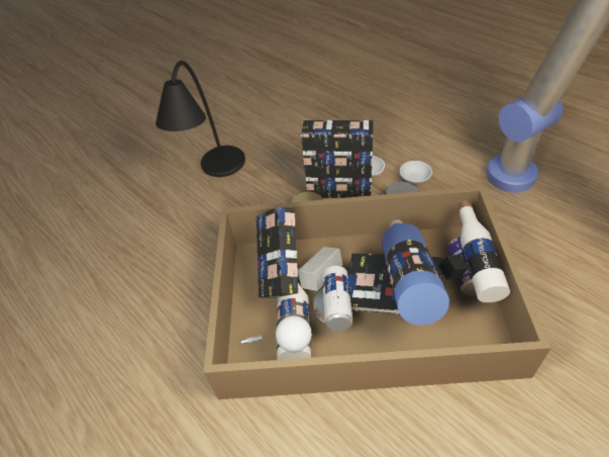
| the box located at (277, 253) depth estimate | 37.8 inches |
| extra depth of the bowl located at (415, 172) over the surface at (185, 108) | 9.0 inches |
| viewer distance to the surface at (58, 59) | 75.3 inches |
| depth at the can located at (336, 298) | 36.8 inches |
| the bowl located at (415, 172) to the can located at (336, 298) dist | 20.6 inches |
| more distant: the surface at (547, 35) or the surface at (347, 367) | the surface at (547, 35) |
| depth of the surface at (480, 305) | 40.0 inches |
